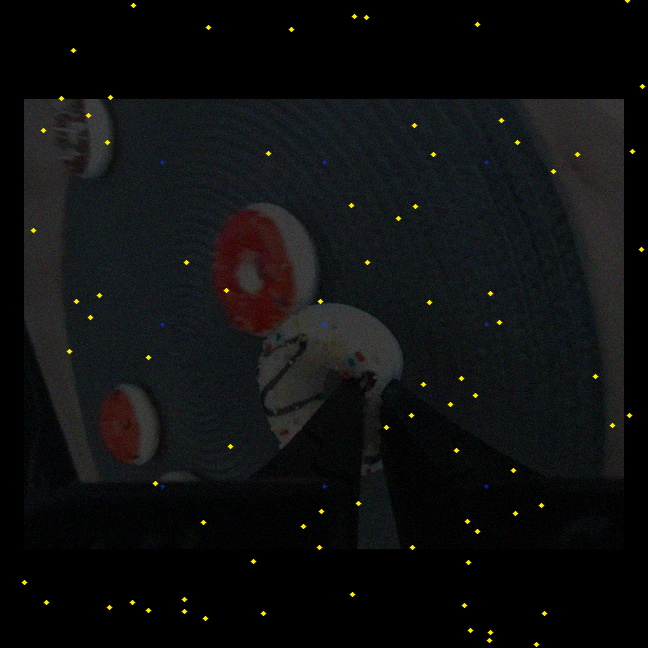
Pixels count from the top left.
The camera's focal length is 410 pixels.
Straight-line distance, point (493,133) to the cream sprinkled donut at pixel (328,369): 7.7cm.
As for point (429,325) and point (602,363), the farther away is point (429,325).
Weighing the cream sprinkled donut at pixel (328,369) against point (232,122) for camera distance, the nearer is the cream sprinkled donut at pixel (328,369).
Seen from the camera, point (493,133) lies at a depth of 10.5cm.
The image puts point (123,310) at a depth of 26.4cm.
